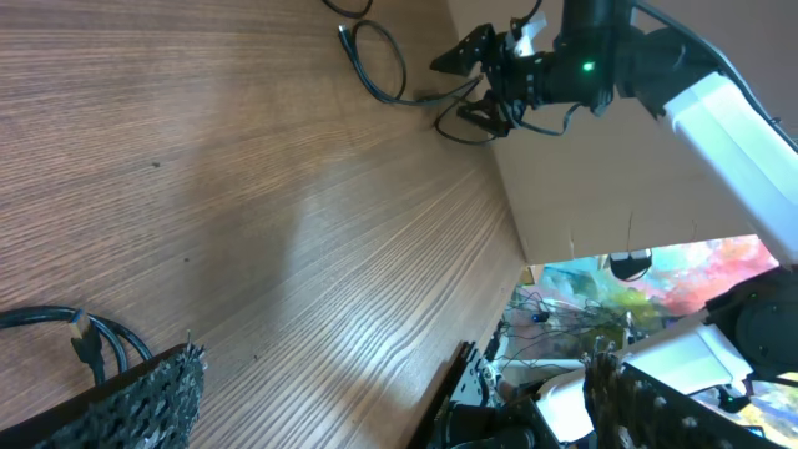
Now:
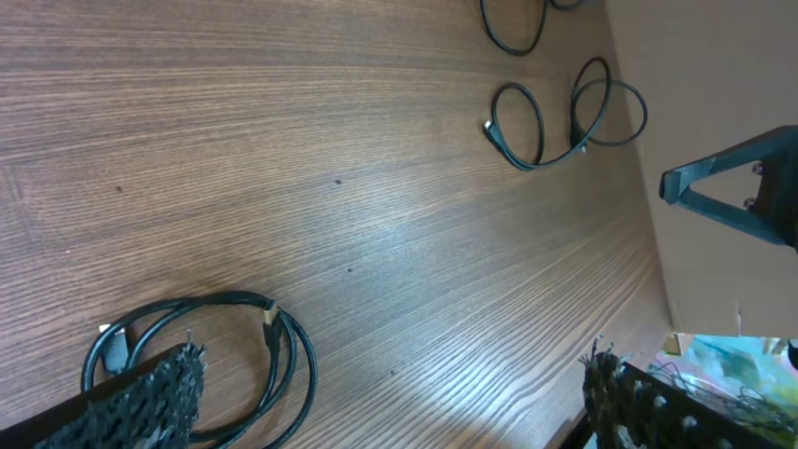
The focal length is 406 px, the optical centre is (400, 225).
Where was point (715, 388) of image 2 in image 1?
[568, 305]
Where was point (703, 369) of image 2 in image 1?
[559, 292]
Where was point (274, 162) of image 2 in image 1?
[61, 149]
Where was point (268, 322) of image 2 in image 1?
[78, 336]
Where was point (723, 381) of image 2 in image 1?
[573, 298]
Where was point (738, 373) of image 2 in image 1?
[583, 289]
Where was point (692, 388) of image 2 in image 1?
[553, 309]
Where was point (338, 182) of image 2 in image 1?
[156, 165]
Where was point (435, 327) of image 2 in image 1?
[298, 302]
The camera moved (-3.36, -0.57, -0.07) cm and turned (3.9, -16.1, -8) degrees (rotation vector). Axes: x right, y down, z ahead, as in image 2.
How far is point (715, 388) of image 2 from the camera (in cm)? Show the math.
In image 1: (568, 305)
Lens distortion: small
With the camera's turn undone = (568, 305) rotated by (-3.9, 16.1, 8) degrees = (710, 388)
Shift in x = 710 - 715 = -5 px, too small to triangulate
Estimated depth: about 211.9 cm
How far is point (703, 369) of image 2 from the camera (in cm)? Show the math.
In image 1: (559, 292)
Lens distortion: small
With the camera's turn undone = (559, 292) rotated by (-3.9, 16.1, 8) degrees = (699, 370)
Shift in x = 699 - 703 = -4 px, too small to triangulate
Estimated depth: about 214.6 cm
